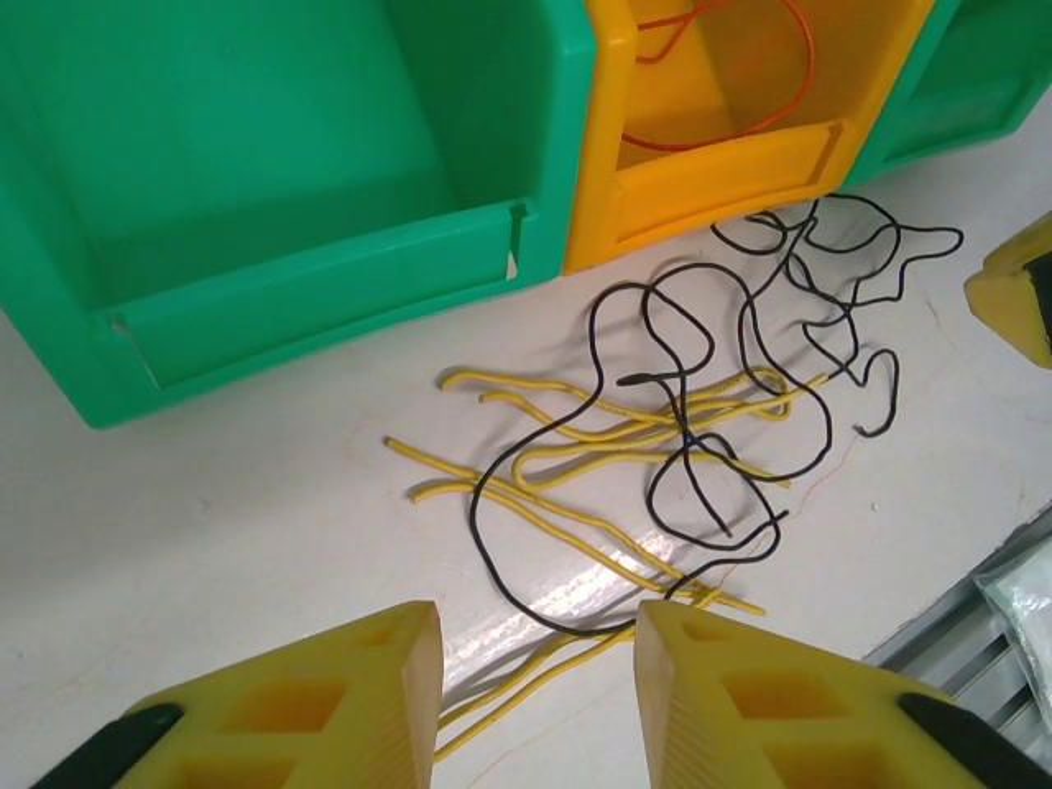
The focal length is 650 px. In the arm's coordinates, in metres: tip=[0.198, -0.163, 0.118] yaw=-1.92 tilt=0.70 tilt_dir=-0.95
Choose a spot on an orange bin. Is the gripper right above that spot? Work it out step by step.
Orange bin: pixel (765, 115)
Where the gripper would land: (383, 553)
Gap right in the image ≈ 0.132 m
Gap up in the image ≈ 0.150 m
Image right, in the arm's axes = (cos(yaw), sin(yaw)) = (cos(-1.92), sin(-1.92)) = (-0.342, -0.940)
Image up, in the arm's axes = (-sin(yaw), cos(yaw)) = (0.940, -0.342)
Move = gap right · image right + gap up · image up = 0.132 · (-0.342, -0.940) + 0.150 · (0.940, -0.342) = (0.096, -0.175) m
New position = tip + move = (0.198, -0.163) + (0.096, -0.175) = (0.294, -0.338) m
Distance to move = √(0.096² + (-0.175)²) = 0.200 m
Lined up (within 0.02 m)? 0.200 ≥ 0.02, so no
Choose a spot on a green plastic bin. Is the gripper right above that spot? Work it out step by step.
Green plastic bin: pixel (247, 184)
Where the gripper would land: (383, 553)
Gap right in the image ≈ -0.040 m
Gap up in the image ≈ 0.101 m
Image right, in the arm's axes = (cos(yaw), sin(yaw)) = (cos(-1.92), sin(-1.92)) = (-0.342, -0.940)
Image up, in the arm's axes = (-sin(yaw), cos(yaw)) = (0.940, -0.342)
Move = gap right · image right + gap up · image up = -0.040 · (-0.342, -0.940) + 0.101 · (0.940, -0.342) = (0.109, 0.003) m
New position = tip + move = (0.198, -0.163) + (0.109, 0.003) = (0.307, -0.160) m
Distance to move = √(0.109² + 0.003²) = 0.109 m
Lined up (within 0.02 m)? 0.109 ≥ 0.02, so no
